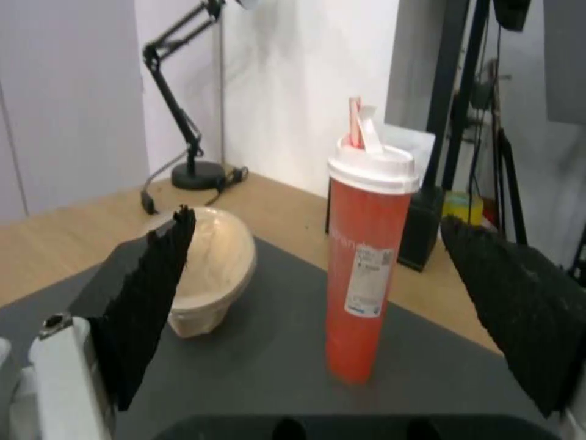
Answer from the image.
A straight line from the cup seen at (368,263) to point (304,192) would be 55.1 cm long.
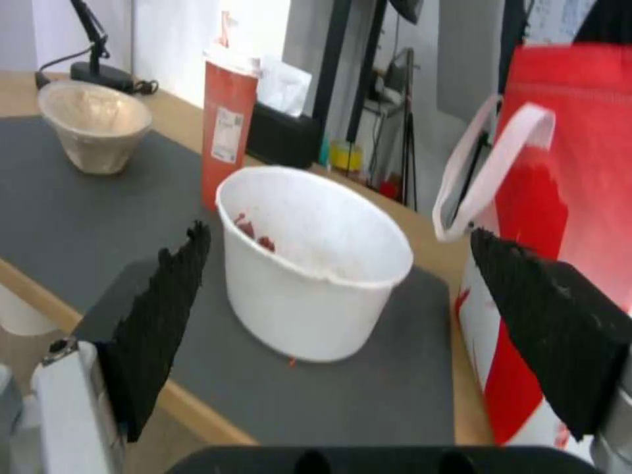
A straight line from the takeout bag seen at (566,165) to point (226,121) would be 40.8 cm long.
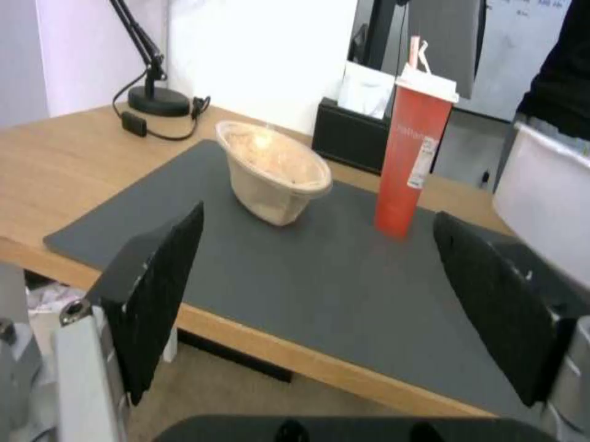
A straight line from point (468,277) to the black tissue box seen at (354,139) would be 62.3 cm long.
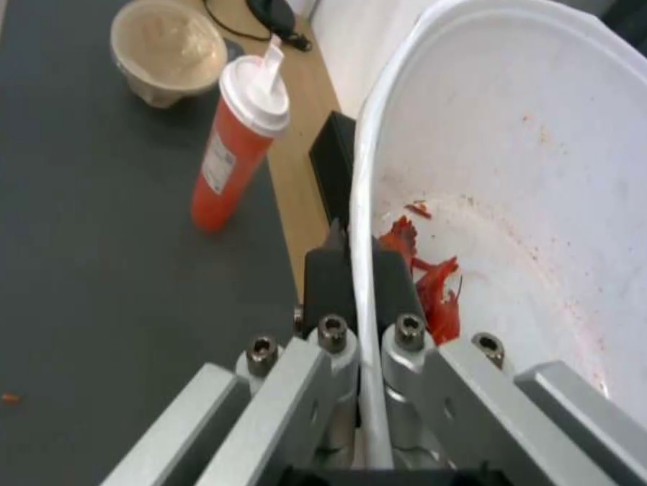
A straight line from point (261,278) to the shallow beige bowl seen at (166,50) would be 35.3 cm long.
